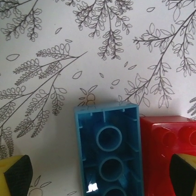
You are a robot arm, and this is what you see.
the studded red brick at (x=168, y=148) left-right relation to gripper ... Right
